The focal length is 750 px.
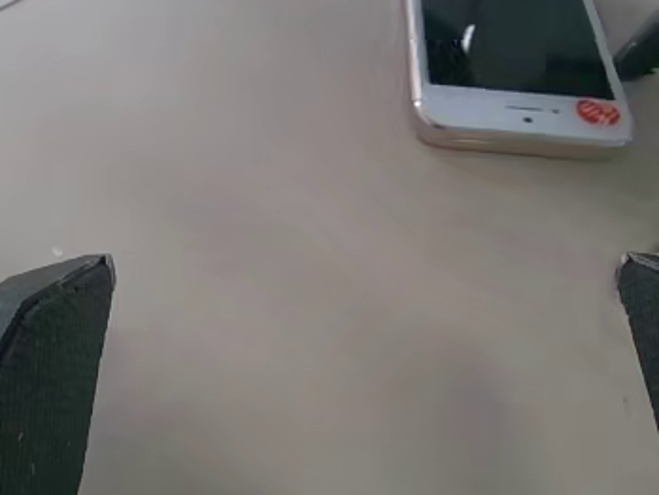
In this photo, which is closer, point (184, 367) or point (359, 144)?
point (184, 367)

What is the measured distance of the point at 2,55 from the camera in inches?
7.27

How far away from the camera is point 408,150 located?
0.176 meters

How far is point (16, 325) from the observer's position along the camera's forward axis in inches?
2.74

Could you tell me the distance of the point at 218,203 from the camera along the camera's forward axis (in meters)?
0.158

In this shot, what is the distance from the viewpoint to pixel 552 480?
0.124 meters

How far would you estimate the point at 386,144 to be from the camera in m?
0.176

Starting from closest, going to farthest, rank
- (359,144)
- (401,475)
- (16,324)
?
(16,324) < (401,475) < (359,144)

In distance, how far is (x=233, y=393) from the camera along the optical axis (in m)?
0.128

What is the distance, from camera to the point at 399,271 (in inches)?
5.92

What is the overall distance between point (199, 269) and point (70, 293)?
63 millimetres

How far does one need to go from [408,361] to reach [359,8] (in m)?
0.117

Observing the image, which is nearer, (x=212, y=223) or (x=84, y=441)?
(x=84, y=441)

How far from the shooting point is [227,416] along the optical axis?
125mm

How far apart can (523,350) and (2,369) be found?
0.101 metres

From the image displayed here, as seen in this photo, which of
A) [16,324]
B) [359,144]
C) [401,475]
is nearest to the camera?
[16,324]

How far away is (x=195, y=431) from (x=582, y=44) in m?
0.150

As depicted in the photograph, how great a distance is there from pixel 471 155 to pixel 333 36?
5.3 cm

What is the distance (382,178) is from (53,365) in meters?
0.104

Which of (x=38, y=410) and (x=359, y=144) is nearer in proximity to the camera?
(x=38, y=410)

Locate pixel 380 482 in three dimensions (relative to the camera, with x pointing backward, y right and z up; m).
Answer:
(-0.123, 0.008, -0.039)

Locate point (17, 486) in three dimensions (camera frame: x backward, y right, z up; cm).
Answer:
(-6.6, -2.8, -2.2)

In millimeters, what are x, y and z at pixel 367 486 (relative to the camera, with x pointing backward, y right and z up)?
(-122, 6, -39)
